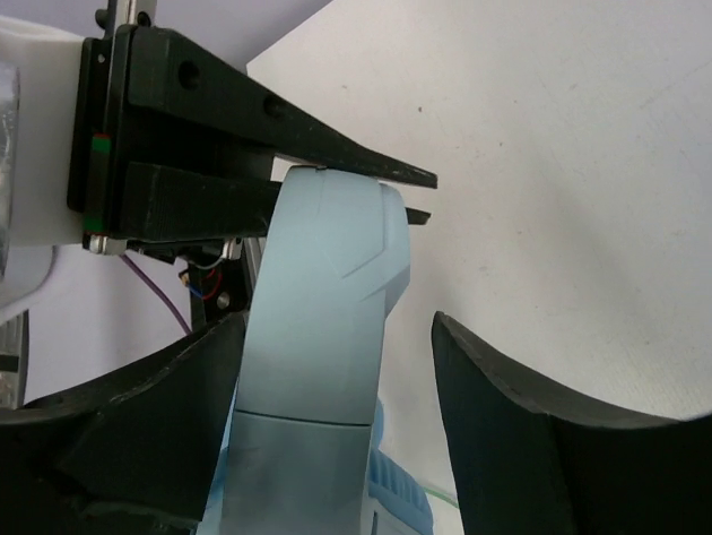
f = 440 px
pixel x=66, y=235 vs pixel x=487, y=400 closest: Pixel x=487, y=400.
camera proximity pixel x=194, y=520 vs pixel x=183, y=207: Pixel x=194, y=520.
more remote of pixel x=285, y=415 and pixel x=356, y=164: Pixel x=356, y=164.
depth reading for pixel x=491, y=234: 41.0 centimeters.
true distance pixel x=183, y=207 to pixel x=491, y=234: 32.8 centimeters.
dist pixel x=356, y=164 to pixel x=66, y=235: 10.0 centimeters.
